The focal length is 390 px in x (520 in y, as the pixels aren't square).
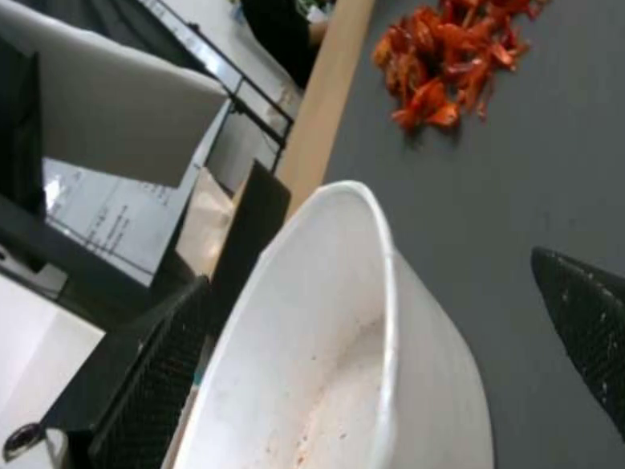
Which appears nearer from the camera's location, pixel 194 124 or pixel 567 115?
pixel 567 115

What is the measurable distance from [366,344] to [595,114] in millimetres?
191

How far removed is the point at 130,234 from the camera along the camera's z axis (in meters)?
2.289

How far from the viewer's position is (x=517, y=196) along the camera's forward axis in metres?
0.249

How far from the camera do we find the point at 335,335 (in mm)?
315

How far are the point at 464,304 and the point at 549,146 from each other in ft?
0.306

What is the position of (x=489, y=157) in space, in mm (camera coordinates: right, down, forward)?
(133, -43, 287)

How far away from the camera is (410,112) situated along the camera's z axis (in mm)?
377

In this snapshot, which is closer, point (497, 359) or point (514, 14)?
point (497, 359)

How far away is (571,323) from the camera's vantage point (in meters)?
0.094

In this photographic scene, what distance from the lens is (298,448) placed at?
0.325 meters

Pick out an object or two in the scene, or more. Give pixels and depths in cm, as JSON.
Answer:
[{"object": "container wall", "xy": [337, 367], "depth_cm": 32.2}]

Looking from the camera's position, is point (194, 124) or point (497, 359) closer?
point (497, 359)

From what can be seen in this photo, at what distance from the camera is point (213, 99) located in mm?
971

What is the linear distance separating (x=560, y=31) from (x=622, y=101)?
8.3 cm

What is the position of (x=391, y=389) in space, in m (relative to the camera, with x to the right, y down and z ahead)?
(0.029, 0.043, 0.142)

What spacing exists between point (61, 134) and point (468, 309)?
3.708 feet

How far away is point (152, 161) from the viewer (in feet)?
3.921
